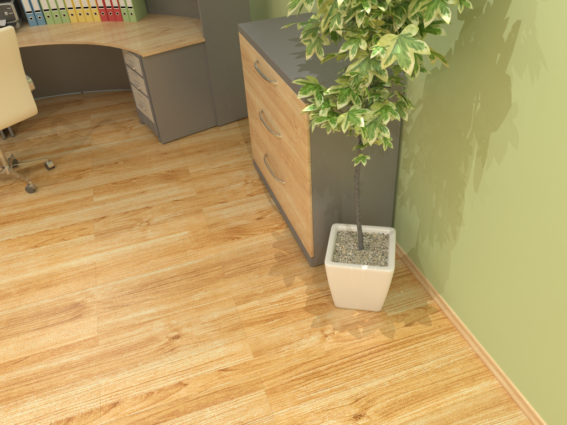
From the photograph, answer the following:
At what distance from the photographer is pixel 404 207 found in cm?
245

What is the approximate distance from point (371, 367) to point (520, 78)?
1.26 m

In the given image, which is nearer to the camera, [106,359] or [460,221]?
[460,221]

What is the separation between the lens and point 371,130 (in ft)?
5.61

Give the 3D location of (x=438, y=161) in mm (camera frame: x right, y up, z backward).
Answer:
(648, 215, -2058)

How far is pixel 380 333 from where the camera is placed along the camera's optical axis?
2.22 meters

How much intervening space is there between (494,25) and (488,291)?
100 cm

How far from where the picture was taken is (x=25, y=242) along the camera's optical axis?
2.92 m

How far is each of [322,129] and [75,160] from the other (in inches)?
91.4

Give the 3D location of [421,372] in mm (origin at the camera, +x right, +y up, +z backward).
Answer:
(576, -666, -2049)

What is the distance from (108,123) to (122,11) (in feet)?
2.98

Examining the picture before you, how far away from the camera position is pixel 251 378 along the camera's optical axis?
2.07 meters

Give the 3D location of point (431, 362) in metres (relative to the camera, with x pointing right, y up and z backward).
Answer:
(0.63, -0.64, -2.08)

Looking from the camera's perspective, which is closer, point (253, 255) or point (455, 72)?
point (455, 72)

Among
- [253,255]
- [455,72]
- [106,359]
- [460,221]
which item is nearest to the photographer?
[455,72]

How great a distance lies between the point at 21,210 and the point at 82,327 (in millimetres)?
1247

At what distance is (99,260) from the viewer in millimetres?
2743

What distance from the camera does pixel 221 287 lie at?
252 centimetres

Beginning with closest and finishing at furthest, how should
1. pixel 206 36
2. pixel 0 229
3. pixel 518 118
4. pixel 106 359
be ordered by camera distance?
pixel 518 118, pixel 106 359, pixel 0 229, pixel 206 36

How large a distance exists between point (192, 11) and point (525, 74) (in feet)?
10.2

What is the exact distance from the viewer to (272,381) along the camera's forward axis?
2.06 meters

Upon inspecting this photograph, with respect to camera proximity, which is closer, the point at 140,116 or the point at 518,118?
the point at 518,118

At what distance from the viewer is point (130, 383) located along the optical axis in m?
2.09
